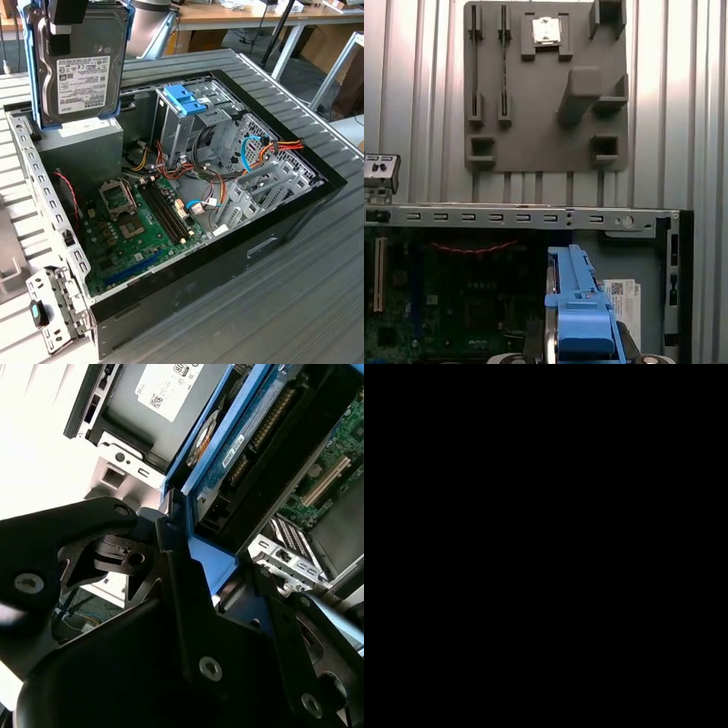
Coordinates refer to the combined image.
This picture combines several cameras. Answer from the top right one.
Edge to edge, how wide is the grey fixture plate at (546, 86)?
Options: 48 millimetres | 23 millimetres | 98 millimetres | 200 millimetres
200 millimetres
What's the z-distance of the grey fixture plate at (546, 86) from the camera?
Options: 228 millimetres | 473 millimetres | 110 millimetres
473 millimetres
